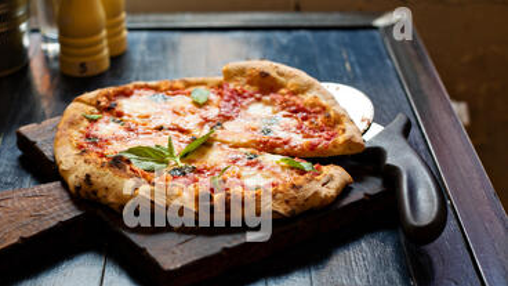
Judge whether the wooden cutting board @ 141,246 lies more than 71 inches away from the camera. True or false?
false

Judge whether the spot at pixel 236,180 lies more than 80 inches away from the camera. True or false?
false

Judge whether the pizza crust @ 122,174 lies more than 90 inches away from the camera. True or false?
false

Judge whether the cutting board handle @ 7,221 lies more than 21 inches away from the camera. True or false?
true

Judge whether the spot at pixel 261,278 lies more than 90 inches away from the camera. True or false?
false

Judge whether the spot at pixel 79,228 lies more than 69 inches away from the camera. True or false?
false

